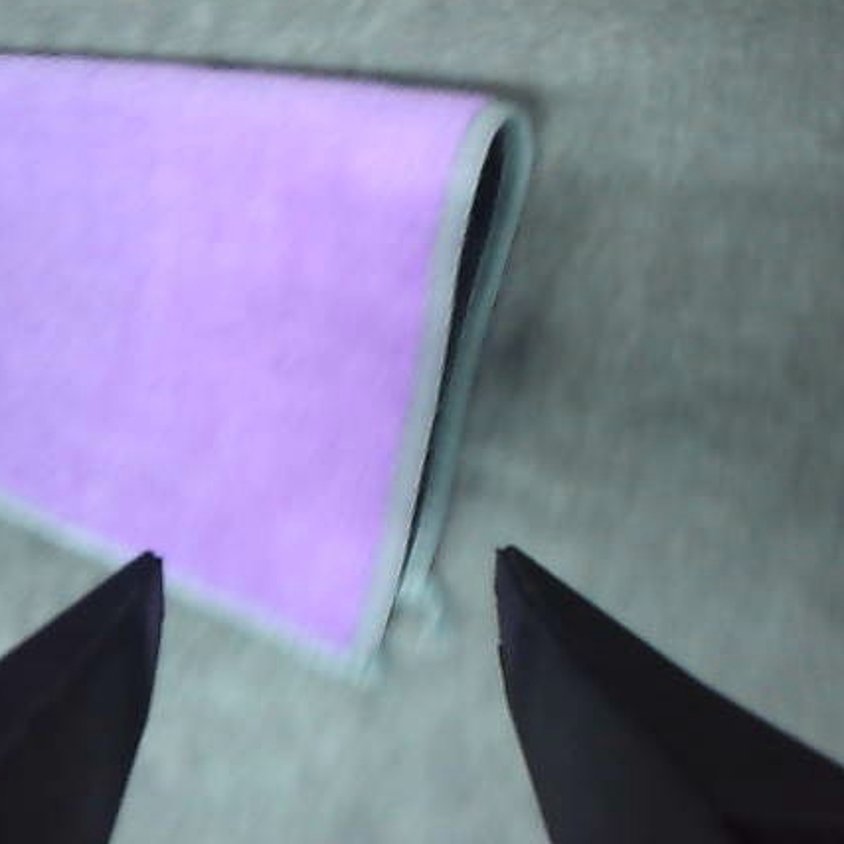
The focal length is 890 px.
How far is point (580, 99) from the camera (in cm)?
18.6
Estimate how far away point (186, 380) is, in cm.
22.8
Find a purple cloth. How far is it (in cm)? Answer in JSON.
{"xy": [139, 295], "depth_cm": 23.7}
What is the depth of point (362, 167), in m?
0.189
